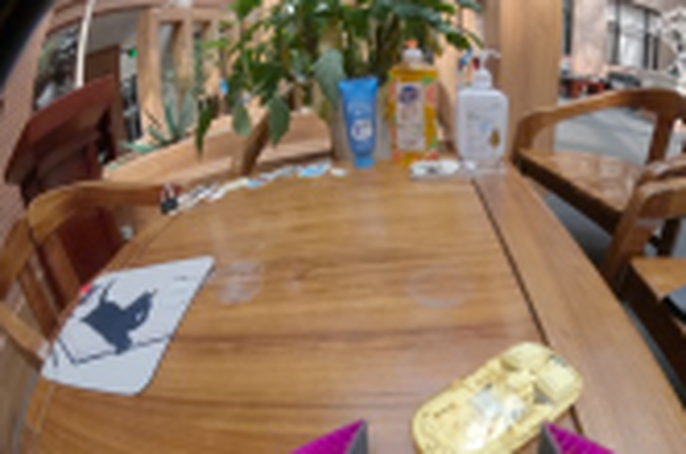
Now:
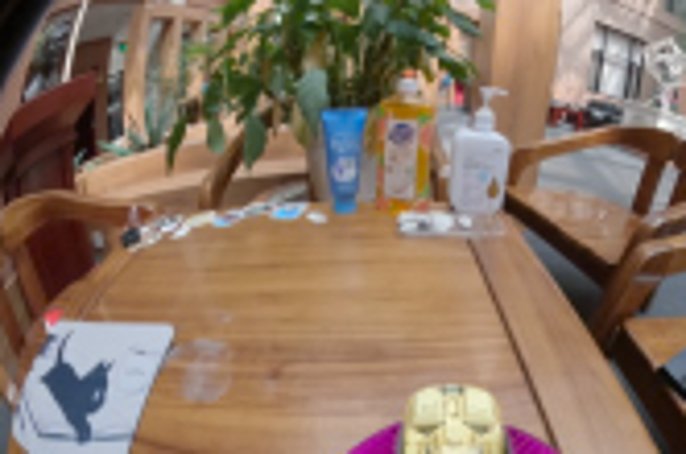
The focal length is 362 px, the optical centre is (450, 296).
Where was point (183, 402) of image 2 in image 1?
[220, 305]
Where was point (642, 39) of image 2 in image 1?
[655, 10]
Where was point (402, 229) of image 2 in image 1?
[414, 173]
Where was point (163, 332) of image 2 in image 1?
[204, 262]
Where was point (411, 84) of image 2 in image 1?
[414, 53]
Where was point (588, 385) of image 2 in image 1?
[570, 277]
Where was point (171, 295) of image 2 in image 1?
[211, 237]
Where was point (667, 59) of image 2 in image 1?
[679, 28]
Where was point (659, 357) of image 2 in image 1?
[663, 289]
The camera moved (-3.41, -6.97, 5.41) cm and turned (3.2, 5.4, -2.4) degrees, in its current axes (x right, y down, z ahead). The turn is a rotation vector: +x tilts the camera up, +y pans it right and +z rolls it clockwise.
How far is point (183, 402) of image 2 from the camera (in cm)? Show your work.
Same point in image 1: (220, 305)
Lens distortion: too large to triangulate
Depth ≈ 21.8 cm
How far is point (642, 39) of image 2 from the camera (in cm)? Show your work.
Same point in image 1: (655, 10)
Lens distortion: too large to triangulate
Depth ≈ 537.4 cm
